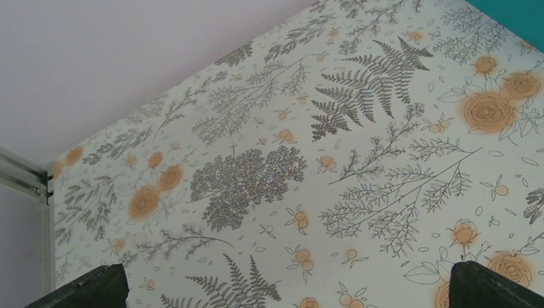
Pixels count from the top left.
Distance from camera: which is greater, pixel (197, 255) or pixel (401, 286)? Pixel (197, 255)
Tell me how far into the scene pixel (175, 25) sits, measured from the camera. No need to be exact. About 43 centimeters
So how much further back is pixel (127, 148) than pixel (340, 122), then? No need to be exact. About 9 centimeters
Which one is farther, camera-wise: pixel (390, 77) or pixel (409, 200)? Pixel (390, 77)
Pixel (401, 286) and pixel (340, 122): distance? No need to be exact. About 17 centimeters
